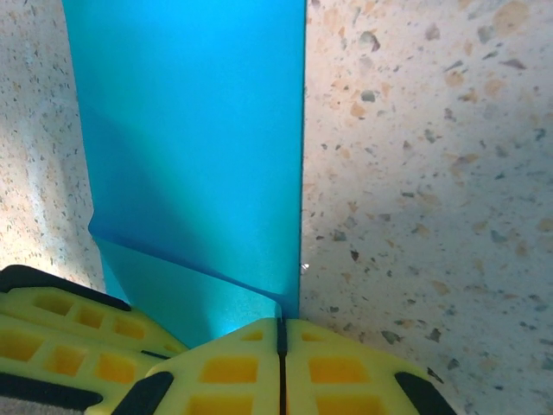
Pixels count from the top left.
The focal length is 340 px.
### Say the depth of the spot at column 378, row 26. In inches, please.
The depth is 2.6in.

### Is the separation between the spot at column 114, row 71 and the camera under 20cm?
Yes.

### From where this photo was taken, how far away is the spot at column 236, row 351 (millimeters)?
I'd say 71mm.

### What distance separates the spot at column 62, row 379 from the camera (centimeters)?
Maybe 7.6cm.

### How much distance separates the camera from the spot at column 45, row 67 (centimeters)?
Maybe 13.3cm.

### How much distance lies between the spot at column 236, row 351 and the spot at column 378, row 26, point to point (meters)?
Approximately 0.072m.

